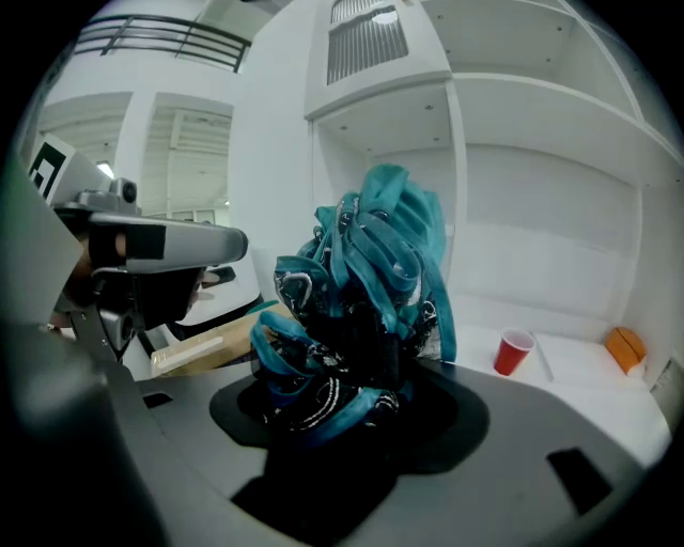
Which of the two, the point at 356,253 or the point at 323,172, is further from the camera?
the point at 323,172

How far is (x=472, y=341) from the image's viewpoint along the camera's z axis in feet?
1.106

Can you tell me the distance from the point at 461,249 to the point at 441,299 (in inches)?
6.99

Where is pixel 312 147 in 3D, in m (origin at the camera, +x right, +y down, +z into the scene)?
(-0.072, -0.287, 0.303)

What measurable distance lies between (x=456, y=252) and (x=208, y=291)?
897 millimetres

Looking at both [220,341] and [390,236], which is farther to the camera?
[220,341]

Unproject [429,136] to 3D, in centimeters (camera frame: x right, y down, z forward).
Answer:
(20.9, -34.8, 29.9)

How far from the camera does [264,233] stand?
95.9 cm

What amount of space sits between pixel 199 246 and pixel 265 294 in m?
1.125

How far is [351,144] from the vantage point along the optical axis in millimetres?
380

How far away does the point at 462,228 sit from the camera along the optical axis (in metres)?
0.198

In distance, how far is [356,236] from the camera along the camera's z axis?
0.093 metres

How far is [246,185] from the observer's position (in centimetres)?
100.1

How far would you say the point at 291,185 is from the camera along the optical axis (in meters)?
0.724

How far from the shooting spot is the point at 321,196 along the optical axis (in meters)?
0.339

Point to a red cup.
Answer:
(514, 352)

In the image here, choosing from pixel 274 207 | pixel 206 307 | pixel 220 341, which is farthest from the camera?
pixel 274 207

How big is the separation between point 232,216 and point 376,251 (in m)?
1.659
